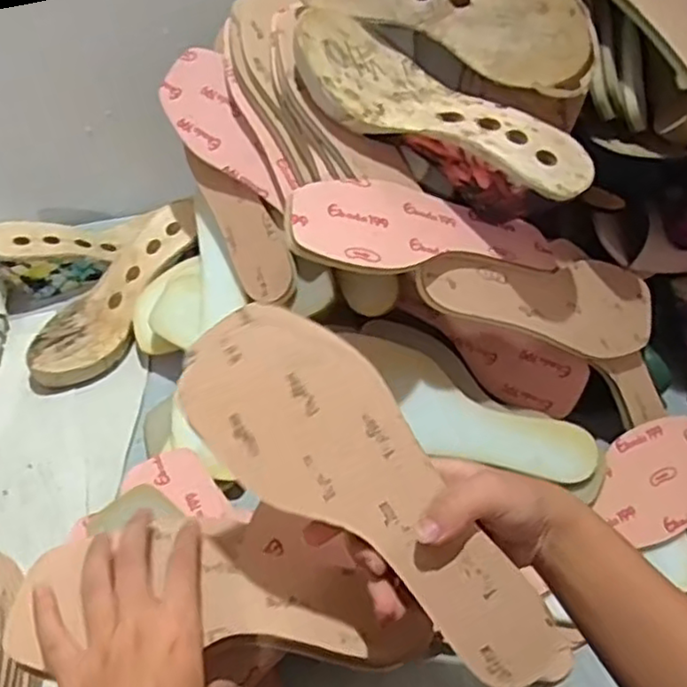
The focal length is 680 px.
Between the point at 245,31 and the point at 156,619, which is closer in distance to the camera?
the point at 156,619

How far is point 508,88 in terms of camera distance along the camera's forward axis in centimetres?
54.7

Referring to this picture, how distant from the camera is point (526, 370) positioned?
0.610 m

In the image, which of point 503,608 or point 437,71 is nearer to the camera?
point 503,608

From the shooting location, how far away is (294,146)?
570 mm

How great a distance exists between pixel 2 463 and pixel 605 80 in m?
0.626

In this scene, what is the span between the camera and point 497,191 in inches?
20.12

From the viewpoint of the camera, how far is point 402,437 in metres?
0.372

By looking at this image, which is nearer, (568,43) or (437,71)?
(568,43)

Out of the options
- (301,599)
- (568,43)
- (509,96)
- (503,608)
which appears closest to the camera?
(503,608)

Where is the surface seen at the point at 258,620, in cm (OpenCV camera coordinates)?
(-5.0, 16.4, 40.8)

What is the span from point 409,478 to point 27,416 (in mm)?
446

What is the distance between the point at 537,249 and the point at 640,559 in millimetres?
276

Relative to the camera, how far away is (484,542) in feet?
1.178

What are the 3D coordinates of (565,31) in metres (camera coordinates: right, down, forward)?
(0.164, -0.231, 0.496)

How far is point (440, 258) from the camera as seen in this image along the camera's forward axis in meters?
0.516

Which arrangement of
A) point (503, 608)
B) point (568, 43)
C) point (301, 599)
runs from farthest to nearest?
point (568, 43), point (301, 599), point (503, 608)

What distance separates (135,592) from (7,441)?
335 millimetres

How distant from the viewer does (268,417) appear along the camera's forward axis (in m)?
0.375

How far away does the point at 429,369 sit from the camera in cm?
58.4

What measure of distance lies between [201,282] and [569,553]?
1.361 feet

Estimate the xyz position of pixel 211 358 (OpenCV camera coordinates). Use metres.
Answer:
(-0.074, 0.008, 0.383)

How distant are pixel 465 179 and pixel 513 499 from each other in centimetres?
27.4
